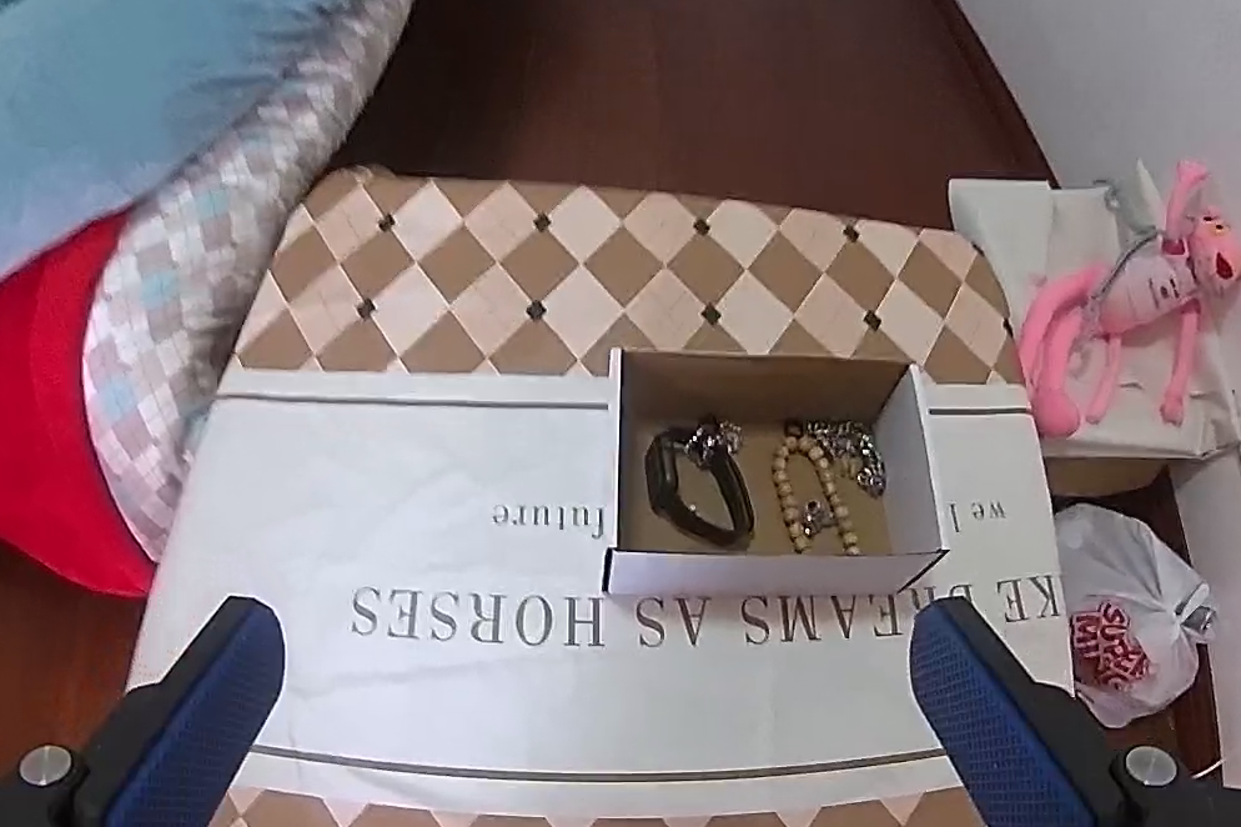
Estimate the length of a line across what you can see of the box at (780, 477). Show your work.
Actual size ≈ 18.7 cm
Edges: (616, 472), (933, 483)
Size in the image = √((933 − 616)² + (483 − 472)²) = 317 px
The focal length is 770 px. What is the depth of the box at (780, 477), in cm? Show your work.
Depth = focal length × actual size ÷ size in the image = 770 × 18.7 ÷ 317 = 45.4 cm
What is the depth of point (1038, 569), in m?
0.425
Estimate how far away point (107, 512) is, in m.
0.518
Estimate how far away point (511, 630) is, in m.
0.405
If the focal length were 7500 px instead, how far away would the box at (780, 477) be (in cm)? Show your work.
Depth = focal length × actual size ÷ size in the image = 7500 × 18.7 ÷ 317 = 442.4 cm
